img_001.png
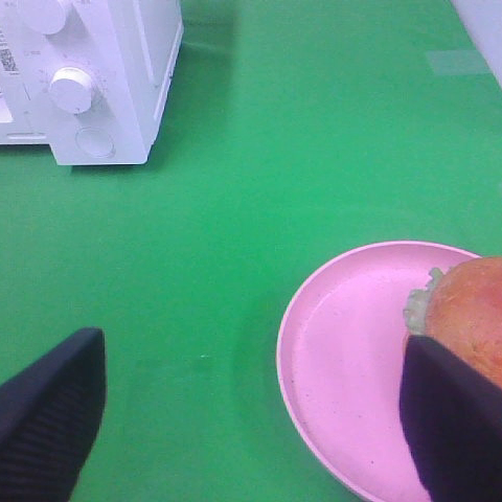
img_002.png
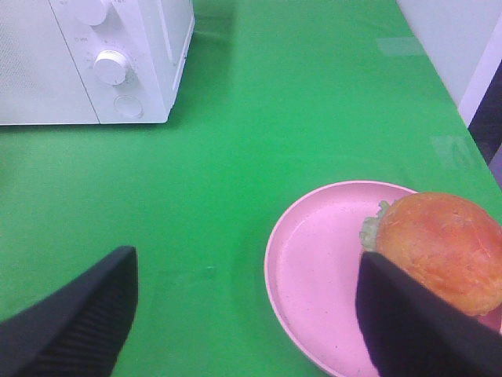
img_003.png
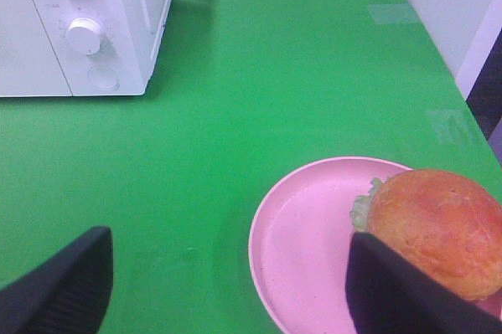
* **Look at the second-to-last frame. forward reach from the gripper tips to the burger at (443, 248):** 109 mm
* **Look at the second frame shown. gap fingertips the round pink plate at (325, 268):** 232 mm
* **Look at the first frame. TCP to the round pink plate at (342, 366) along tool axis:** 179 mm
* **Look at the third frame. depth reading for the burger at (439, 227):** 246 mm
